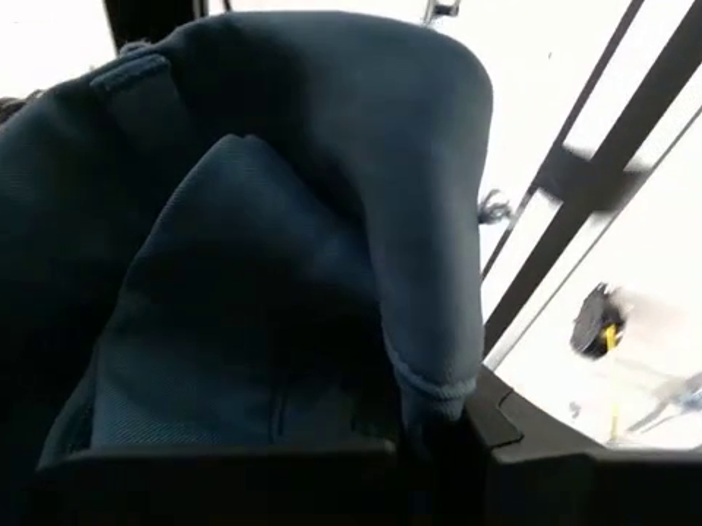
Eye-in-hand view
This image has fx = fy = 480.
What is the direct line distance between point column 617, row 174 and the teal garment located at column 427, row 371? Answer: 106.4 cm.
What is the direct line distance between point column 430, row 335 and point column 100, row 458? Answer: 5.8 cm.
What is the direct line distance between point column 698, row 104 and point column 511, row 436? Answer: 104.5 cm.
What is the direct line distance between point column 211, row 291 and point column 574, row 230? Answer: 113.9 cm.
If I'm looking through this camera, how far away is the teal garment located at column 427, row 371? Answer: 8.3 cm.
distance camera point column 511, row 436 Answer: 6.0 cm.
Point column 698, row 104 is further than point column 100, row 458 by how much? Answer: 80.9 cm.
